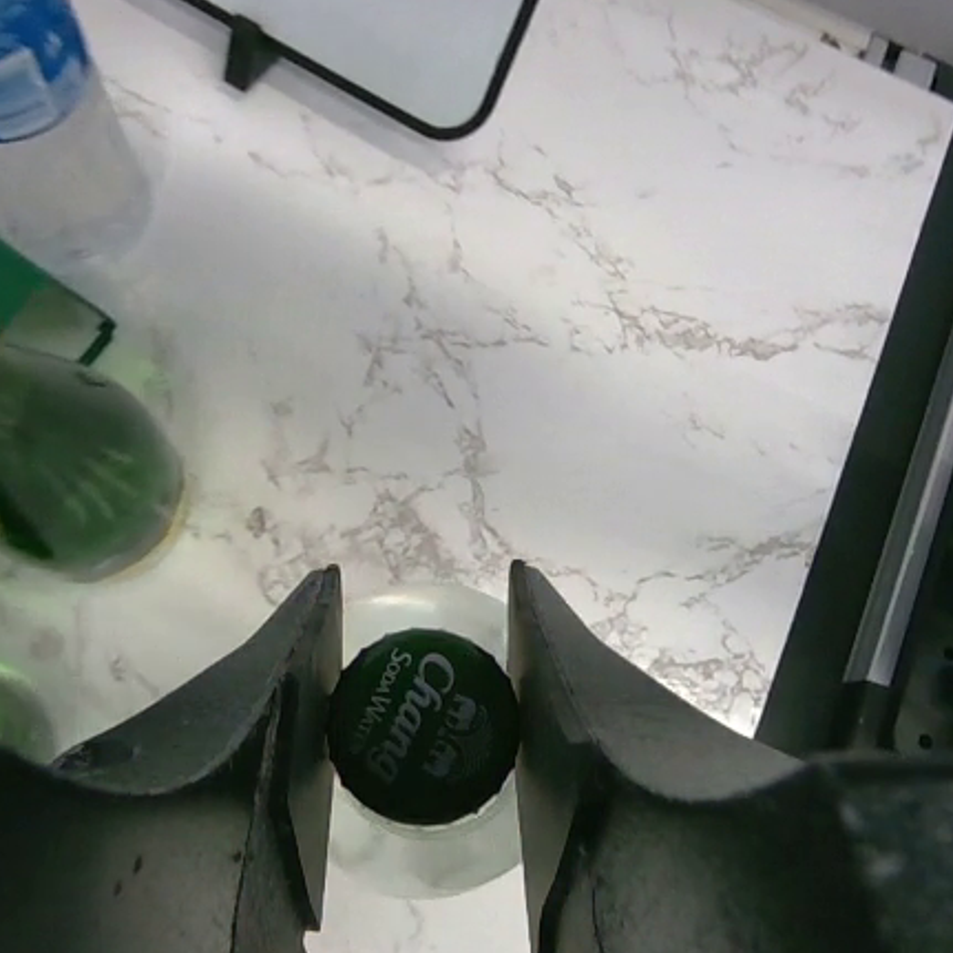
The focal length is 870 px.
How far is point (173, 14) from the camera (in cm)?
41.5
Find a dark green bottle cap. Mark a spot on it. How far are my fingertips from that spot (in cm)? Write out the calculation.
Where the fingertips would meet: pixel (427, 591), depth ≈ 14.9 cm
Dark green bottle cap: pixel (421, 728), depth ≈ 11.5 cm
Ahead = object depth − fingertip depth = 11.5 − 14.9 = -3.4 cm
Right of the fingertips ≈ 0.0 cm
Down from the fingertips ≈ 1.4 cm
Straight-line distance = √(ahead² + right² + down²) = √((-3.4)² + 0.0² + 1.4²) = 3.7 cm
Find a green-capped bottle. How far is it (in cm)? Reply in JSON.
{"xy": [49, 456], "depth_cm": 23.6}
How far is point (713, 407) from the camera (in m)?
0.398
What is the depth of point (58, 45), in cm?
27.2
